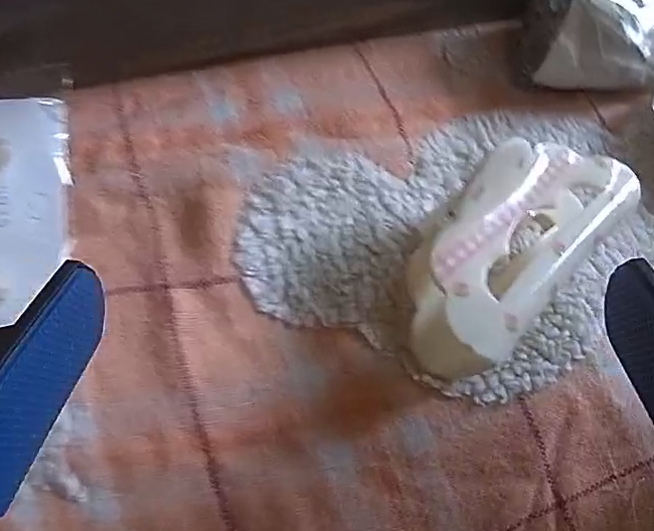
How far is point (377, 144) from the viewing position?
17.3cm

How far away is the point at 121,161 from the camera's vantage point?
0.161m

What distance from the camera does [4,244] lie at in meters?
0.138

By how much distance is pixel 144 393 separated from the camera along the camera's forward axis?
14.3cm

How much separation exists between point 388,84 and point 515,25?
0.192ft

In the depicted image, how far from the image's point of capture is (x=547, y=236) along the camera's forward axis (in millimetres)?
143

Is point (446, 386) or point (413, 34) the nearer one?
point (446, 386)

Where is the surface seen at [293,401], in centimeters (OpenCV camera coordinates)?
(-0.8, 3.3, 14.7)

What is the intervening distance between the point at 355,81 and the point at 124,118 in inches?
2.74

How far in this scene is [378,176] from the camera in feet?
0.558

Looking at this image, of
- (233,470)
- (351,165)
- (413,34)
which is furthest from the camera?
(413,34)

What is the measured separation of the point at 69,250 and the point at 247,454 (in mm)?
65

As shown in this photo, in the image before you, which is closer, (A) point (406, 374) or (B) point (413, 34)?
(A) point (406, 374)

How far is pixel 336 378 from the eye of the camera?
15.0 centimetres

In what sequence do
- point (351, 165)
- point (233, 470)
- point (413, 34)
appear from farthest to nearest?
point (413, 34)
point (351, 165)
point (233, 470)

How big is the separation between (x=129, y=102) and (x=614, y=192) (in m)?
0.137

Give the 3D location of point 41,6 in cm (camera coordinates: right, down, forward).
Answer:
(-7.5, -6.3, 13.8)

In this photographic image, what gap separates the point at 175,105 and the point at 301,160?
0.040 meters

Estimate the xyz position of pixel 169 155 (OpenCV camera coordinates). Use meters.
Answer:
(-0.043, -0.029, 0.163)

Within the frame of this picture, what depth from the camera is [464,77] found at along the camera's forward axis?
187 mm

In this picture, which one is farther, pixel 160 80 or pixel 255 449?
pixel 160 80

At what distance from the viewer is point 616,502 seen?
14.1cm
